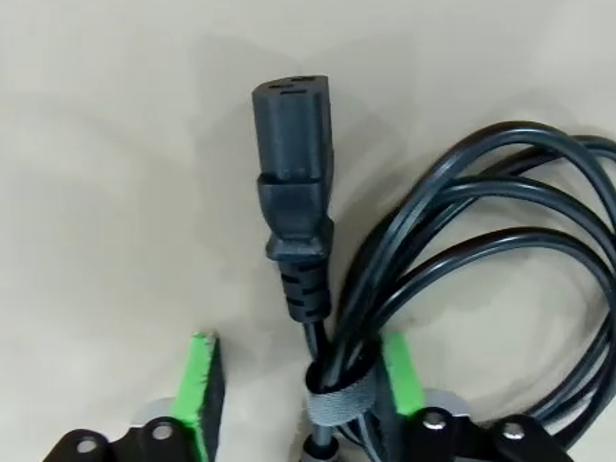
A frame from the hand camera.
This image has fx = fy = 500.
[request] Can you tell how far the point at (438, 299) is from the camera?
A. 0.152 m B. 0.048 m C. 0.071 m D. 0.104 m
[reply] A
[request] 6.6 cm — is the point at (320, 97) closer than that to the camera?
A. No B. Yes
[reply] A
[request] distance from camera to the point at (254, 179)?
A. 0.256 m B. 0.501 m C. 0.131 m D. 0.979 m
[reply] C
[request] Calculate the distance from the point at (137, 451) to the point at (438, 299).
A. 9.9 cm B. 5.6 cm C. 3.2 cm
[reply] A
